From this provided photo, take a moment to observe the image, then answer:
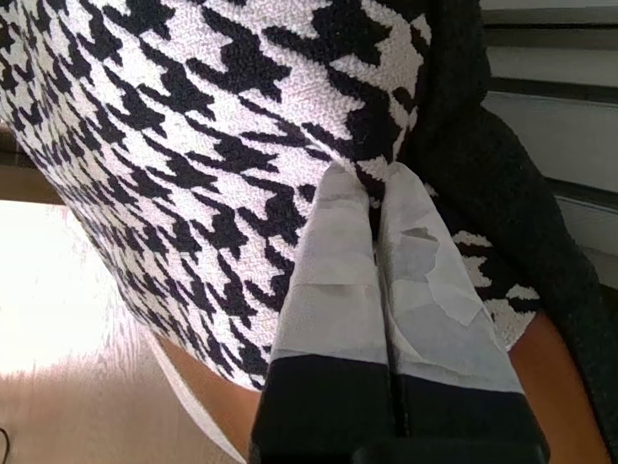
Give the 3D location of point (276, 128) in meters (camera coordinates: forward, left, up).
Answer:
(0.150, 0.009, 0.029)

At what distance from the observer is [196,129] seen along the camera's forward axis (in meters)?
0.173

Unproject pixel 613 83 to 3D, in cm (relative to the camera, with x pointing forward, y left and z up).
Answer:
(20.8, -12.0, 5.8)

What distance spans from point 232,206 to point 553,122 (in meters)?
0.147

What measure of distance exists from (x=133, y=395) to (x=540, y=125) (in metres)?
0.642

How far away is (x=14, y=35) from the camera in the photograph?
0.270 meters

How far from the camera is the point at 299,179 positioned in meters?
0.153

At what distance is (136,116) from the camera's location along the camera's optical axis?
0.192 meters

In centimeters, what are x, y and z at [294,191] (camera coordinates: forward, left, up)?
(15.6, 0.4, 1.2)

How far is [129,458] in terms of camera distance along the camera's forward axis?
28.41 inches

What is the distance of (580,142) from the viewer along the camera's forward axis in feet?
0.729

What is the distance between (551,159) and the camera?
0.762 feet

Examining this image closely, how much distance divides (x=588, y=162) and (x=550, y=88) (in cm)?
3.6

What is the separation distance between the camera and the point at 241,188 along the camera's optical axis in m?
0.169

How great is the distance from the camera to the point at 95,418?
2.675 ft
